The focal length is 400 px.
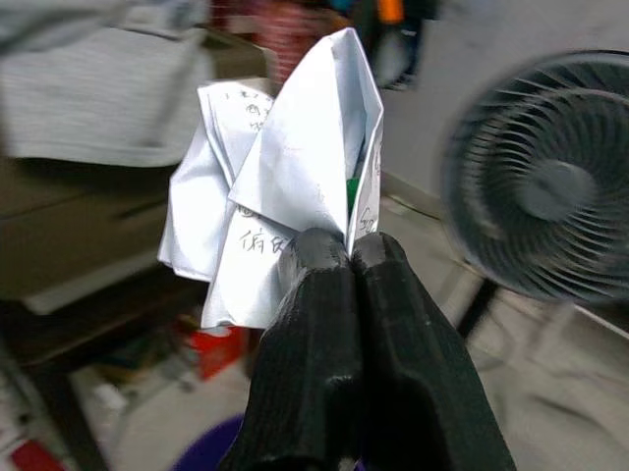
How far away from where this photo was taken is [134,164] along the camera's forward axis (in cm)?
35.4

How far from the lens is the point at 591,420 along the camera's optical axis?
914 mm

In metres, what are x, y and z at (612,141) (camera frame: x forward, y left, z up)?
(0.356, -0.277, 0.090)

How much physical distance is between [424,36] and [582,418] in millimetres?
986

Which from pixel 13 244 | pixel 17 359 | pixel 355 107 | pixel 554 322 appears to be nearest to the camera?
pixel 355 107

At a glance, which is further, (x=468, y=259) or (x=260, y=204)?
(x=468, y=259)

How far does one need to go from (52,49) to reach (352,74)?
0.328 m

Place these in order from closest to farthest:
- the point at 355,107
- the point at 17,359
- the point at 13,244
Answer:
the point at 355,107
the point at 13,244
the point at 17,359

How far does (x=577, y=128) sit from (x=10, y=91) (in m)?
0.494

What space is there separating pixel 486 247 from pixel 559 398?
74.1 cm

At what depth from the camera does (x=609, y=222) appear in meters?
0.372

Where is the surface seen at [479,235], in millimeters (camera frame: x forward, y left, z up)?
(457, -194, 3)

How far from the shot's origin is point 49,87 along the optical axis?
0.311 m

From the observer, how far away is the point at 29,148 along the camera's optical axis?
11.86 inches

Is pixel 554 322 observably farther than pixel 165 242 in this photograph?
Yes

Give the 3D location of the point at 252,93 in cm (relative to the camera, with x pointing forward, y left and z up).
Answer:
(12.1, 1.9, 4.5)

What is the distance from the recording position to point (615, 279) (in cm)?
37.6

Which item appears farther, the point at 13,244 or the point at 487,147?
the point at 487,147

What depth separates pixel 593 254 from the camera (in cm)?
38.6

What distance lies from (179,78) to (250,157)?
319 mm

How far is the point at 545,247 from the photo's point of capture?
1.361ft

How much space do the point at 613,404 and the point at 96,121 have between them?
4.012ft

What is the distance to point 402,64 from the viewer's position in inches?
38.11
